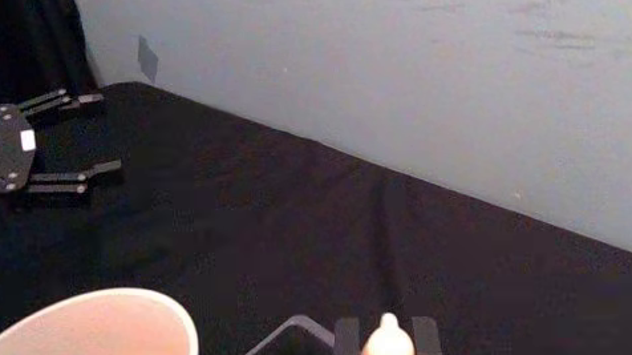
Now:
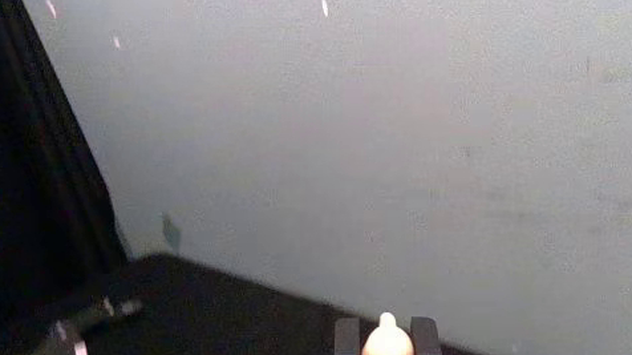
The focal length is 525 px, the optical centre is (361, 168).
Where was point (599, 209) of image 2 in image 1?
out of view
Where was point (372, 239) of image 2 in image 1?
[376, 64]
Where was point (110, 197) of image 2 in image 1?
[81, 15]
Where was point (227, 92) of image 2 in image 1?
out of view
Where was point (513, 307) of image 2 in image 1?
[528, 147]
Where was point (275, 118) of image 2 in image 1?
out of view
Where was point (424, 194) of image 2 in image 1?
[448, 7]
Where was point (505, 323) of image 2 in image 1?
[514, 166]
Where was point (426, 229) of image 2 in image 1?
[443, 51]
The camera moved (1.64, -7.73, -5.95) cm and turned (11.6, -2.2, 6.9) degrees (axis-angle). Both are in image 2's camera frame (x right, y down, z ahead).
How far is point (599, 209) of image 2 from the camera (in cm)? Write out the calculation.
Same point in image 1: out of view, so can't triangulate
Depth by eye: about 39.7 cm
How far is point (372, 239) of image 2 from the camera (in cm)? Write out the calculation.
Same point in image 1: (376, 64)
Lens distortion: small
With the camera's turn undone = (376, 64) rotated by (-11.6, 2.2, -6.9) degrees = (390, 169)
Parallax in y = 169 - 239 = -70 px
Pixels from centre = 169 - 168 = 1 px
Depth = (focal length * move down - pixels from centre * move ahead) / parallax = (525 * (-7.73) - 1 * (-5.95)) / (-70) = (-4058.25 - (-5.95)) / (-70) = -4052.3 / (-70) = 57.9 cm
